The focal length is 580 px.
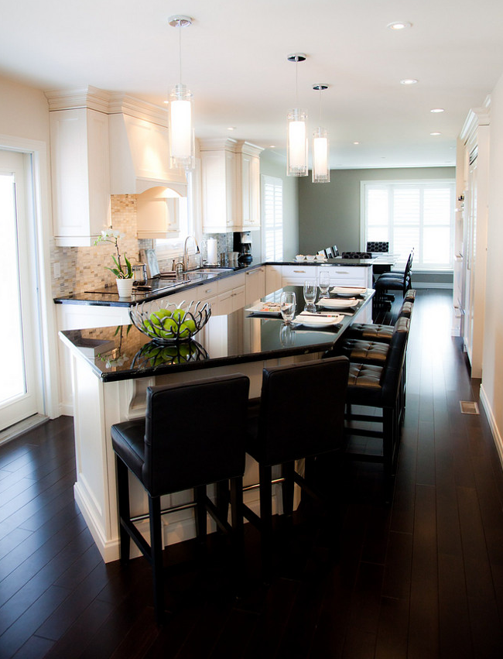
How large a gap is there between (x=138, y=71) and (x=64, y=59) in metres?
0.51

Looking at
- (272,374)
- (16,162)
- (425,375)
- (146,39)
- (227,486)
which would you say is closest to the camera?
(272,374)

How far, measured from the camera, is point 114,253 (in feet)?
16.9

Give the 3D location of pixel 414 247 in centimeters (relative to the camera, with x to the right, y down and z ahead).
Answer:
(360, -181, 1272)

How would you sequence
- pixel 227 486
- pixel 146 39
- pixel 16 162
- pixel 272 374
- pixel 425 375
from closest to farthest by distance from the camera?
pixel 272 374, pixel 227 486, pixel 146 39, pixel 16 162, pixel 425 375

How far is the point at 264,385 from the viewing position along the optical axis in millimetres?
2218

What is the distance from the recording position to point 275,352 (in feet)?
8.35

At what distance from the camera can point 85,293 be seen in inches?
188

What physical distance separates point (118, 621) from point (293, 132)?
283 centimetres

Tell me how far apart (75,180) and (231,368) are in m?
2.52

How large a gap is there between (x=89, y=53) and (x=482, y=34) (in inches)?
87.9

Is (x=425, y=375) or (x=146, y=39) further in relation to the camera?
(x=425, y=375)

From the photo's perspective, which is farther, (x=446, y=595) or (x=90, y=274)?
(x=90, y=274)

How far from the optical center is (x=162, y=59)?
3.55 metres

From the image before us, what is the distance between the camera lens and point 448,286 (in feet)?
41.1

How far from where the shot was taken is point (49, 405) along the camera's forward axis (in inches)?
179

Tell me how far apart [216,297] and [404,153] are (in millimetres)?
5006

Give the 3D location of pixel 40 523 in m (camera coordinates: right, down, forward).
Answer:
(-1.07, 0.98, 2.92)

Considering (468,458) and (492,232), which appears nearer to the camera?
(468,458)

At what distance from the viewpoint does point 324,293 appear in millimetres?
4008

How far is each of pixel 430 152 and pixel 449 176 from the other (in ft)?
10.6

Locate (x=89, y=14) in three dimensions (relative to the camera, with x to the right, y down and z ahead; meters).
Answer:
(-0.78, -1.52, 2.77)

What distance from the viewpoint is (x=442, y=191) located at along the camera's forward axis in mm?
12454
